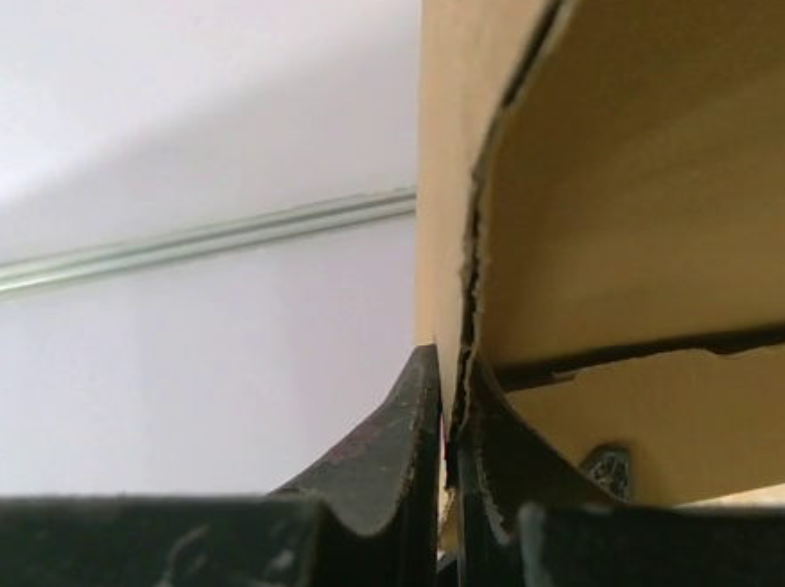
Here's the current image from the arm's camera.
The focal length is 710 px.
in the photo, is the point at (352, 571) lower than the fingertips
Yes.
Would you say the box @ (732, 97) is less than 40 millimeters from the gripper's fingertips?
No.
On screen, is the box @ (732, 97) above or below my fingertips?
Above.
